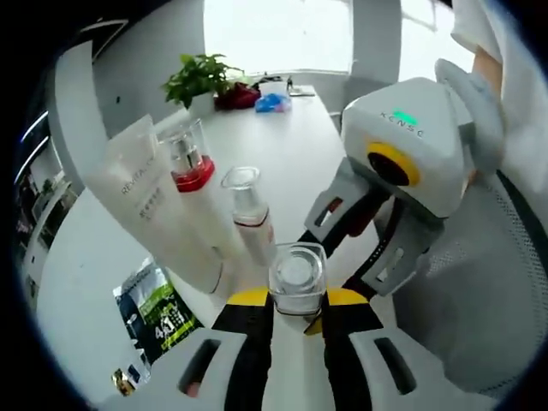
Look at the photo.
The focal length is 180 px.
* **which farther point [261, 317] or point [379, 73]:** point [379, 73]
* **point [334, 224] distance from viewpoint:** 12.8 centimetres
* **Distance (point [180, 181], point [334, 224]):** 12.2 centimetres
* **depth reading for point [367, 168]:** 9.9 centimetres
